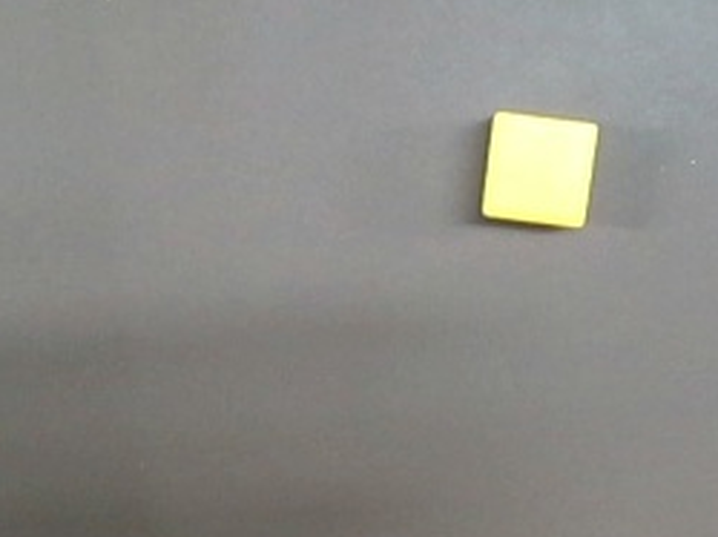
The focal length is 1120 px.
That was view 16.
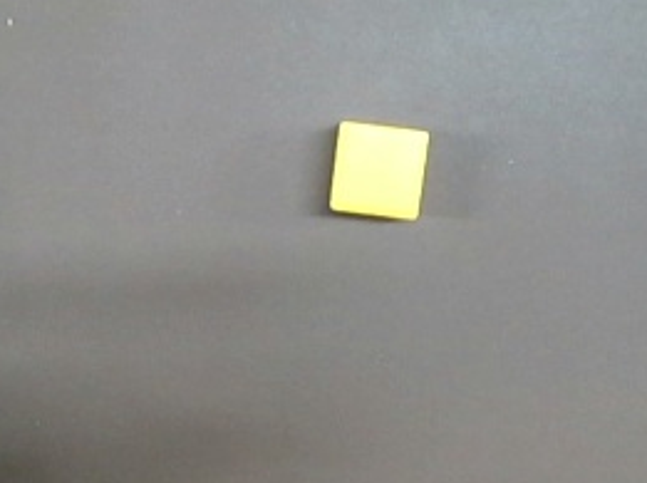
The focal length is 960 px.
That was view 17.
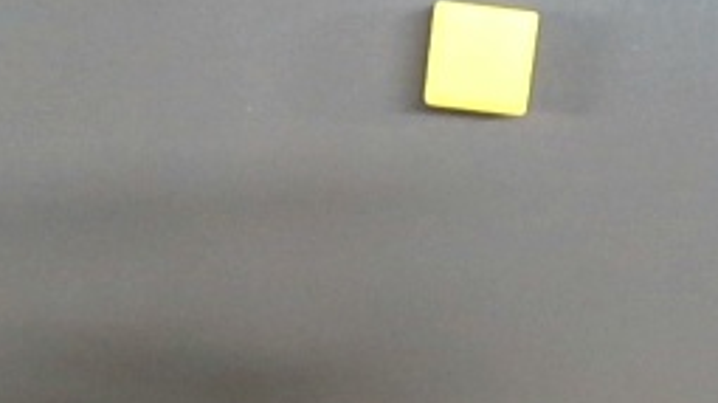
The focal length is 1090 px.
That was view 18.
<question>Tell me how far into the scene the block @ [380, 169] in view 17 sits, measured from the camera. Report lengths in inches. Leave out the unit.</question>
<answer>21.4</answer>
